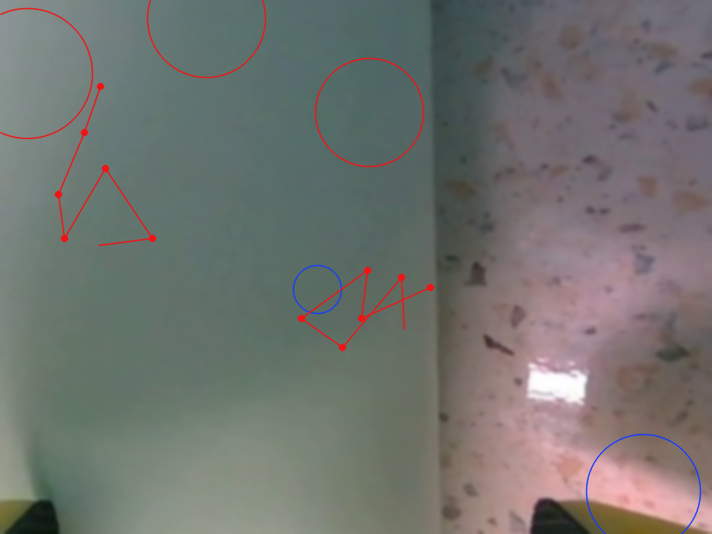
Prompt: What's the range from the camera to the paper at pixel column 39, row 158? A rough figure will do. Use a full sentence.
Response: The distance between the camera and the paper at pixel column 39, row 158 comes out to 9 centimeters.

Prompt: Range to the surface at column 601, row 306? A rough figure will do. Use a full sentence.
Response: The surface at column 601, row 306 lies at roughly 10 centimeters from the camera.

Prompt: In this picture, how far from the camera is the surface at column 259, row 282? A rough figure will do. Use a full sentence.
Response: Judging by eye, the surface at column 259, row 282 is 10 centimeters from the camera.

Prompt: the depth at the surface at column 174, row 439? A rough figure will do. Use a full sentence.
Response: The surface at column 174, row 439 appears at a camera distance of 10 centimeters.

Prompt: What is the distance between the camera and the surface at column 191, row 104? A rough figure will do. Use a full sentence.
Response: The distance between the lens and the surface at column 191, row 104 is 9 centimeters.

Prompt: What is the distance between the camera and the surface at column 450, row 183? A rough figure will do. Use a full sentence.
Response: The surface at column 450, row 183 is at a depth of 10 centimeters.

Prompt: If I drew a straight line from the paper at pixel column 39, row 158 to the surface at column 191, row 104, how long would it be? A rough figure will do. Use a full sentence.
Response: A straight line from the paper at pixel column 39, row 158 to the surface at column 191, row 104 would be 2 centimeters long.

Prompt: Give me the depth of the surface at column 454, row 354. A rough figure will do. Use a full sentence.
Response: The depth of the surface at column 454, row 354 is 11 centimeters.

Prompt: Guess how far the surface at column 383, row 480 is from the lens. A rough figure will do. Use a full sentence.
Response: The camera depth at the surface at column 383, row 480 is 11 centimeters.

